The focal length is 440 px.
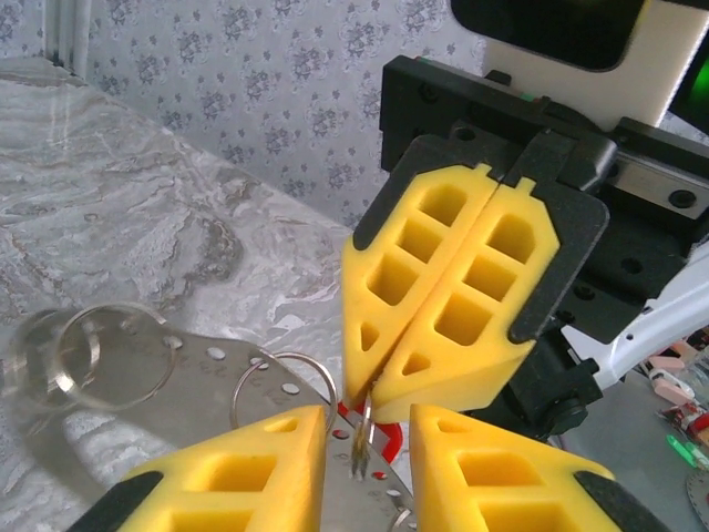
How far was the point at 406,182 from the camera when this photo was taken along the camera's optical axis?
113mm

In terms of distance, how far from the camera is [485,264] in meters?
0.104

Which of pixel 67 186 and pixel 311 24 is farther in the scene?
pixel 311 24

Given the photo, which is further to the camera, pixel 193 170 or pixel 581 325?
pixel 193 170

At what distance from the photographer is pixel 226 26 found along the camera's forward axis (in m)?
0.629

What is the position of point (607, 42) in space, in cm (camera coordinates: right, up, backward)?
(5.2, 4.7, -9.1)

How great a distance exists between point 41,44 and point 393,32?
0.541 m

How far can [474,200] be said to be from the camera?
0.108 metres

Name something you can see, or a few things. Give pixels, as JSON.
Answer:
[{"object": "flat grey strip", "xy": [201, 378]}]

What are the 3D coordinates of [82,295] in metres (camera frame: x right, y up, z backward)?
(-0.245, -0.025, -0.380)

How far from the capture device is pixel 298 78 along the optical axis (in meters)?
0.644

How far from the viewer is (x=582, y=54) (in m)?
0.095

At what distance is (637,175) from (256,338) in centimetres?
37.4

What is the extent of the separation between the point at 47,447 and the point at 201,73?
1.876ft

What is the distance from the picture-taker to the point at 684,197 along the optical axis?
115 mm

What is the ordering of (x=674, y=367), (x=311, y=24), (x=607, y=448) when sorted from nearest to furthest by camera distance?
1. (x=607, y=448)
2. (x=311, y=24)
3. (x=674, y=367)

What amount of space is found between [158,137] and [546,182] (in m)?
0.625

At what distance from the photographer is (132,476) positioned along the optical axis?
65 millimetres
